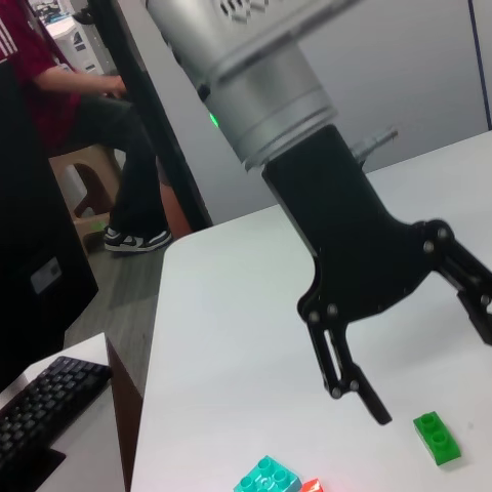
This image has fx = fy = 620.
[request] What depth would a depth sensor at the camera report for the small green studded plastic block at 440,436? I need it in mm. A rough figure will do. Just the number.
[reply] 368
[request] Hey, how wide's the small green studded plastic block at 440,436? I need it in mm. A rough figure will do. Just the number.
[reply] 16
